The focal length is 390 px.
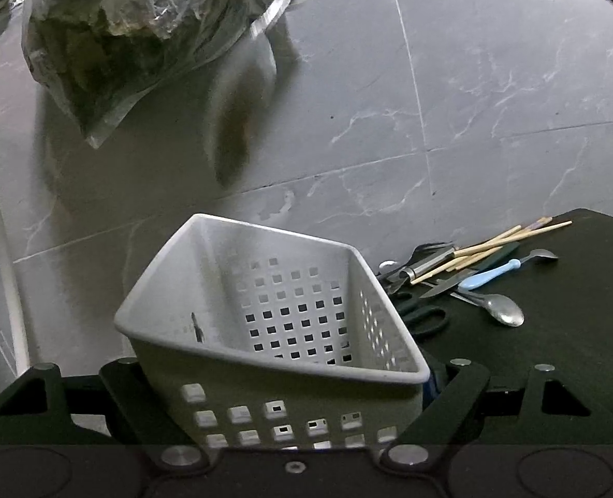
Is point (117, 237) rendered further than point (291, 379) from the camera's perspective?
Yes

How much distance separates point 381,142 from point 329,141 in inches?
2.52

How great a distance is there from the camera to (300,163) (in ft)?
1.380

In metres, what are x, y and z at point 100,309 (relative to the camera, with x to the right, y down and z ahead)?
(-0.244, 0.072, 0.413)

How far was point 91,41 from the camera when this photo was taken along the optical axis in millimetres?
206

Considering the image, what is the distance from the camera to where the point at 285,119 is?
403mm

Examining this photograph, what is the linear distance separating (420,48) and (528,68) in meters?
0.187

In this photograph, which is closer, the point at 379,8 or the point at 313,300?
the point at 313,300

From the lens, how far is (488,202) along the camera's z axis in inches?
19.34

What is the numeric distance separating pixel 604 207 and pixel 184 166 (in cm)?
70.1

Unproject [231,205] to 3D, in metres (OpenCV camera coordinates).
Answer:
(-0.081, -0.048, 0.417)

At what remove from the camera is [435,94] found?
43.3 cm

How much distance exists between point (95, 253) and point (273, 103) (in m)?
0.259

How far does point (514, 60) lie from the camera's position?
1.451ft

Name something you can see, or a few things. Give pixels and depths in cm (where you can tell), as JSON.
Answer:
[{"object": "clear plastic bag", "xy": [146, 13]}, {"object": "metal spoon", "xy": [504, 308], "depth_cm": 32.8}, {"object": "grey marbled tile wall", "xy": [471, 100], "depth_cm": 44.5}, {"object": "grey perforated basket", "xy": [281, 308], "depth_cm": 20.0}, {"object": "blue-handled spoon", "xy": [495, 272], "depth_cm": 39.8}, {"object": "dark table", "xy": [602, 334], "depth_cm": 26.4}]

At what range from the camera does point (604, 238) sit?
42.6 centimetres

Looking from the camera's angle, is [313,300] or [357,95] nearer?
[313,300]

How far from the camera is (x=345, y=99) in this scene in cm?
41.1
